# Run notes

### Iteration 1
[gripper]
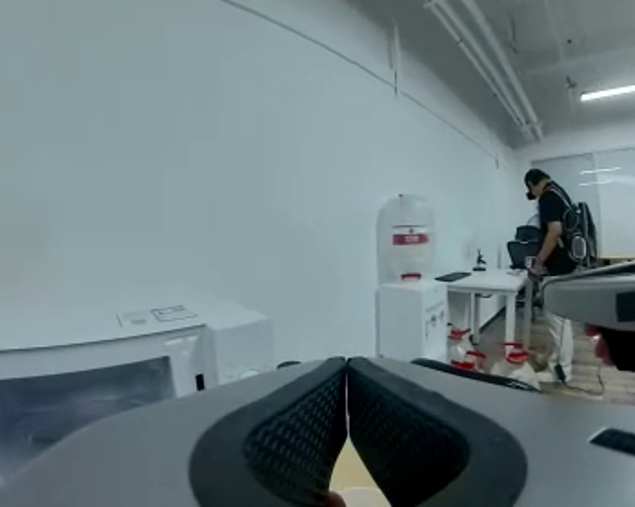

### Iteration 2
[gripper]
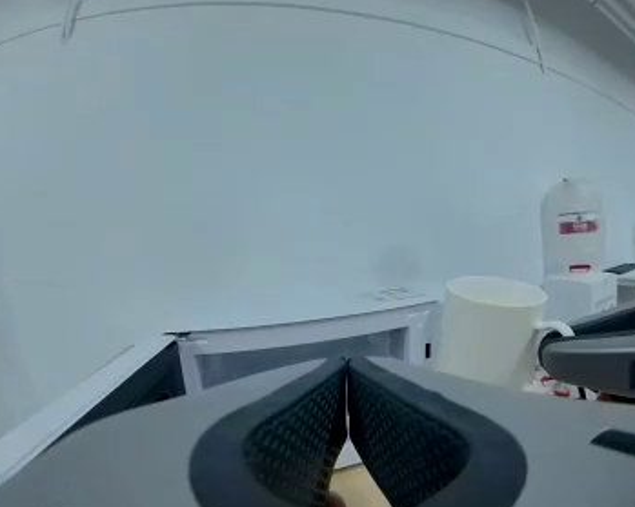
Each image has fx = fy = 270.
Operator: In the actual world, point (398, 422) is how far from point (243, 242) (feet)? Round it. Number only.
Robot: 3
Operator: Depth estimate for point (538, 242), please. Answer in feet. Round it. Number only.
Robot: 4
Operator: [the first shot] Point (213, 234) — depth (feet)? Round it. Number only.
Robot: 3
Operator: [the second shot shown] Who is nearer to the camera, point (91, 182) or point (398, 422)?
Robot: point (398, 422)
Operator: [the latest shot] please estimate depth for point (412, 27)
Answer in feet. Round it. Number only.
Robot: 3
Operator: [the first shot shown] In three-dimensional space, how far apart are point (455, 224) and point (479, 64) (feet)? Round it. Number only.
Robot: 5
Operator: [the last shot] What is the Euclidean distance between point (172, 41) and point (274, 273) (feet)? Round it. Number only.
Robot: 3
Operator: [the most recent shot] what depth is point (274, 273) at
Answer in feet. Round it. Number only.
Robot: 3
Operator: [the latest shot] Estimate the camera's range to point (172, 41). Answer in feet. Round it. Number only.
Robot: 3
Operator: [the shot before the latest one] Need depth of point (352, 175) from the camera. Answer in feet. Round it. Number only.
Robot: 4
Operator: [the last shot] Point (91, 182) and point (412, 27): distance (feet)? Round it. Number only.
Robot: 5
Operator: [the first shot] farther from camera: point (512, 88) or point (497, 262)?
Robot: point (497, 262)
